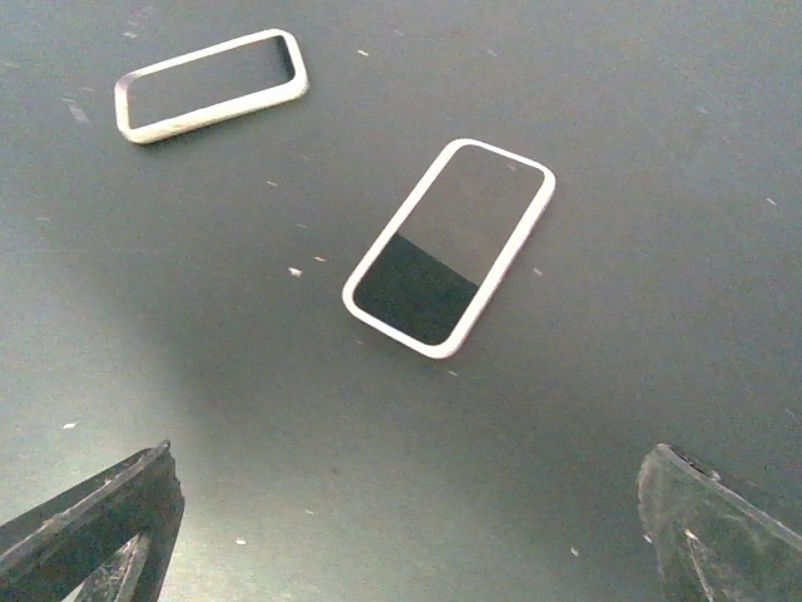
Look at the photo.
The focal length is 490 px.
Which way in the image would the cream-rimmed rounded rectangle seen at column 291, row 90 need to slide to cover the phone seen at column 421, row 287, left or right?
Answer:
right
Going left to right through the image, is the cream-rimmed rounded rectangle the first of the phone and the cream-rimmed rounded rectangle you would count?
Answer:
yes
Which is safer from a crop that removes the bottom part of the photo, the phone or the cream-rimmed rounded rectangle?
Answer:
the cream-rimmed rounded rectangle
